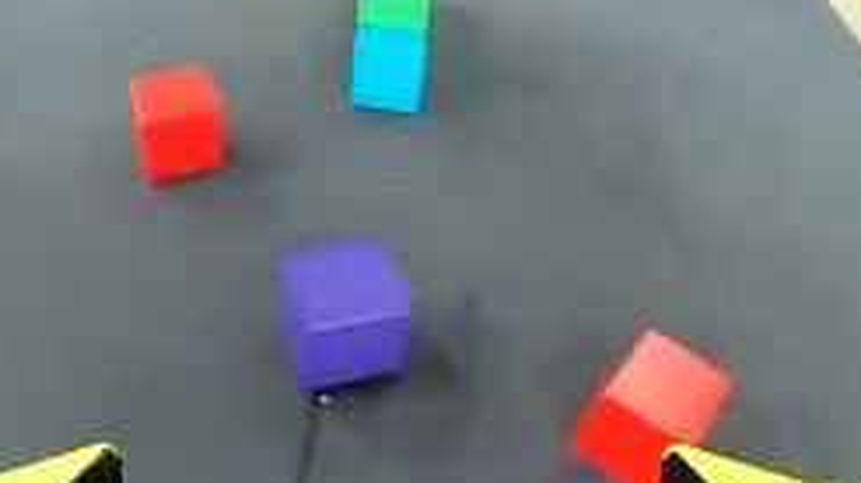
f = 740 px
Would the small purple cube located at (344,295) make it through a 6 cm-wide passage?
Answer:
yes
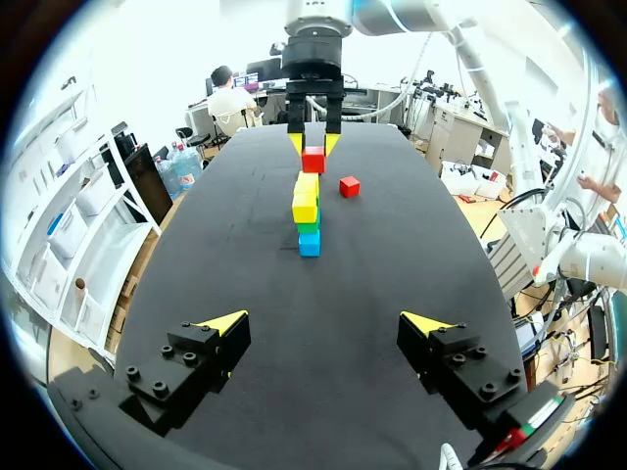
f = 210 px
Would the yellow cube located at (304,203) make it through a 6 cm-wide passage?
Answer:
yes
